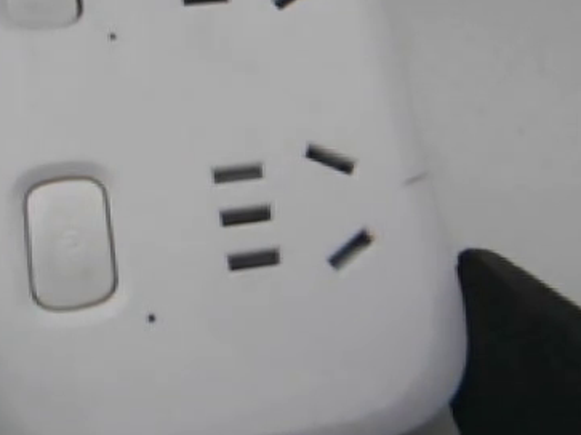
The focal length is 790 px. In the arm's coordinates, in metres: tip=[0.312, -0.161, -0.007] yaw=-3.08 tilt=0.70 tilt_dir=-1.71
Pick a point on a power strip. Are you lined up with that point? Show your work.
Power strip: at (192, 101)
Going straight down, the gripper lands at: (214, 339)
Offset right in the image ≈ -0.006 m
Offset up in the image ≈ 0.032 m
Image right, in the arm's axes = (cos(yaw), sin(yaw)) = (cos(-3.08), sin(-3.08)) = (-0.998, -0.062)
Image up, in the arm's axes = (-sin(yaw), cos(yaw)) = (0.062, -0.998)
Move = offset right · image right + offset up · image up = -0.006 · (-0.998, -0.062) + 0.032 · (0.062, -0.998) = (0.008, -0.032) m
New position = tip + move = (0.312, -0.161) + (0.008, -0.032) = (0.320, -0.193) m
Distance to move = √(0.008² + (-0.032)²) = 0.033 m
Lined up (within 0.02 m)? 0.033 ≥ 0.02, so no
